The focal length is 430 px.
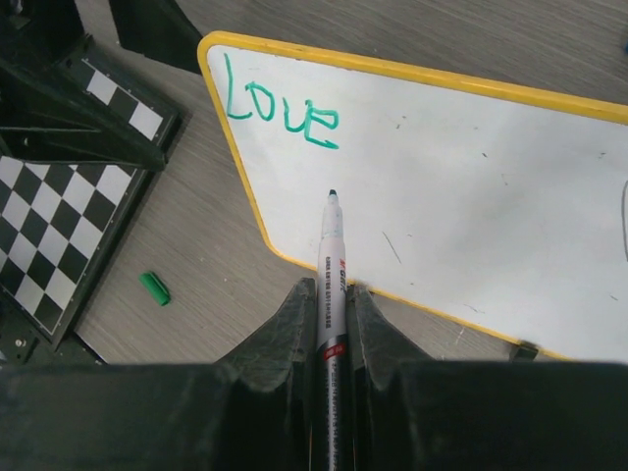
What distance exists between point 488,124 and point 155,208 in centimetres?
37.7

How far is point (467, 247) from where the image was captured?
0.27m

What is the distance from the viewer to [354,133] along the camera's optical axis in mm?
236

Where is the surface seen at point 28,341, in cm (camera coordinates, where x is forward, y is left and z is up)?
(53.0, 34.3, -12.9)

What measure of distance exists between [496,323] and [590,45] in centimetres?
22.8

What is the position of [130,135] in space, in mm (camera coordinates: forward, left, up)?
(235, 98, 53)

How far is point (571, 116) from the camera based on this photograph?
17.1 cm

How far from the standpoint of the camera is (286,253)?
15.05 inches

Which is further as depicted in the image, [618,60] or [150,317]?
[150,317]

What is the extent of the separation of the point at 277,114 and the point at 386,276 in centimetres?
15.6

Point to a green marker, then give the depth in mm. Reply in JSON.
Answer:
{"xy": [333, 255], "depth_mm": 148}

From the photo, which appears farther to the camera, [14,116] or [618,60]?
[618,60]

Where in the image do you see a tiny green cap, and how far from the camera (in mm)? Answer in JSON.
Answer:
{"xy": [154, 287], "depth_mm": 464}

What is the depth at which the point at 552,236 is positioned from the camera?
227mm

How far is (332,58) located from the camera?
20.0cm

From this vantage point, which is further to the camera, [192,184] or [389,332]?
[192,184]

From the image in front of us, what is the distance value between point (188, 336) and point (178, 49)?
0.942 ft

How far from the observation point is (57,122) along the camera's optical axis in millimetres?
234

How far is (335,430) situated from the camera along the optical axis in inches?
3.72
